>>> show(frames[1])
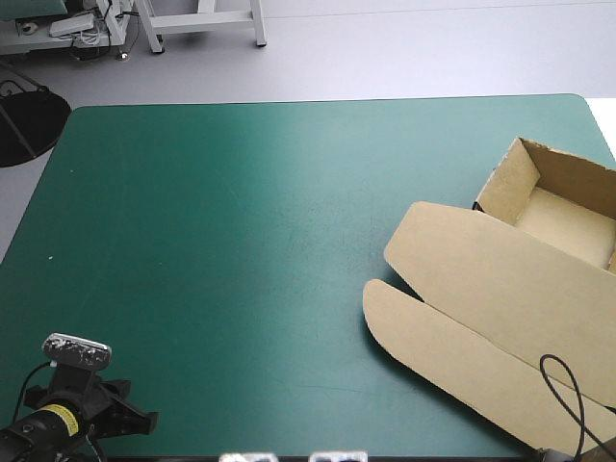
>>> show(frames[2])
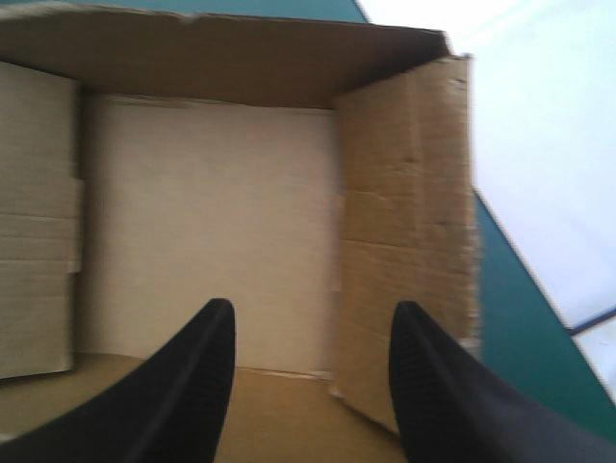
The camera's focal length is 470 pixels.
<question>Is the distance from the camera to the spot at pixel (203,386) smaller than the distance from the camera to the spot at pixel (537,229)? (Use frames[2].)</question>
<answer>yes</answer>
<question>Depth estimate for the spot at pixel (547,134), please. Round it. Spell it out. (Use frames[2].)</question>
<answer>thirty-one centimetres</answer>
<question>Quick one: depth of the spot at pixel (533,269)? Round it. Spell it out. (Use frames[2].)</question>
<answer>thirty-one centimetres</answer>
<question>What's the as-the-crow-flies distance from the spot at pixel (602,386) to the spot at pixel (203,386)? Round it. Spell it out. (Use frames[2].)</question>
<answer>thirty centimetres</answer>
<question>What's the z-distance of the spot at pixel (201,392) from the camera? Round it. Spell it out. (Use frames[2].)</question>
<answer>nine centimetres</answer>
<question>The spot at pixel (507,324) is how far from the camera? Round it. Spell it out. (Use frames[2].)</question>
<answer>thirty-one centimetres</answer>
